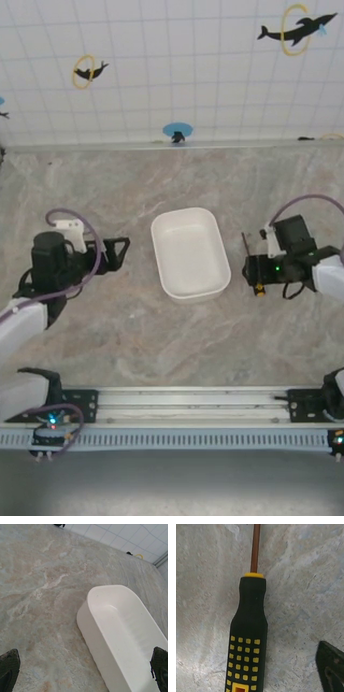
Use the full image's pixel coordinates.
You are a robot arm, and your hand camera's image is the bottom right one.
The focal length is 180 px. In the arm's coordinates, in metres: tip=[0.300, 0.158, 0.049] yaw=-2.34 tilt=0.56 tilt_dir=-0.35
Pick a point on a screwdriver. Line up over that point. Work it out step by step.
Screwdriver: pixel (248, 627)
Going straight down, the gripper lands at: (250, 643)
Gap right in the picture ~ -0.002 m
Gap up in the picture ~ 0.009 m
Picture right, in the arm's axes = (cos(yaw), sin(yaw)) = (cos(-2.34), sin(-2.34)) = (-0.696, -0.718)
Picture up, in the arm's axes = (-sin(yaw), cos(yaw)) = (0.718, -0.696)
Move = gap right * picture right + gap up * picture up = -0.002 * (-0.696, -0.718) + 0.009 * (0.718, -0.696) = (0.008, -0.005) m
Goal = tip + move = (0.300, 0.158) + (0.008, -0.005) = (0.308, 0.153) m
Length of the move = sqrt(0.008**2 + (-0.005)**2) = 0.009 m
Lined up to begin with (within 0.02 m)? 0.009 < 0.02, so yes
